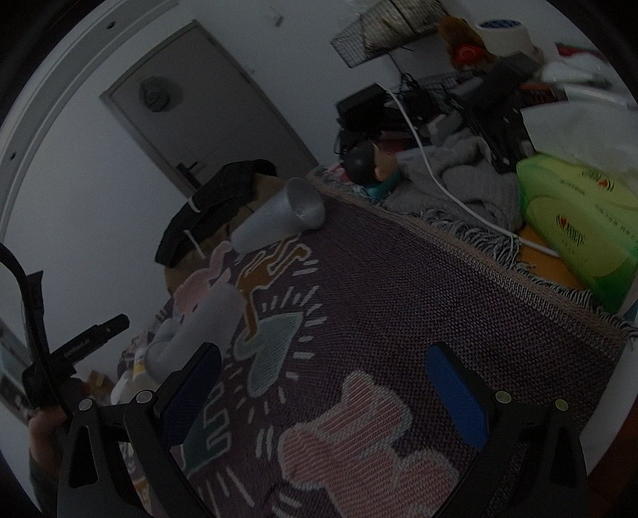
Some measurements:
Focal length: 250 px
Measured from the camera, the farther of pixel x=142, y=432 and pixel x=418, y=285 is pixel x=418, y=285.
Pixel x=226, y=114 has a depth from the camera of 1.34 m.
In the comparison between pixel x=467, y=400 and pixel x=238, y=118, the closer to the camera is pixel x=467, y=400.
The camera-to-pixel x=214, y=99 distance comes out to 1.25 m.
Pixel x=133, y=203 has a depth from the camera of 1.32 m.
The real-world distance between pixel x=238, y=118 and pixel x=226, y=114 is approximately 0.10 m.
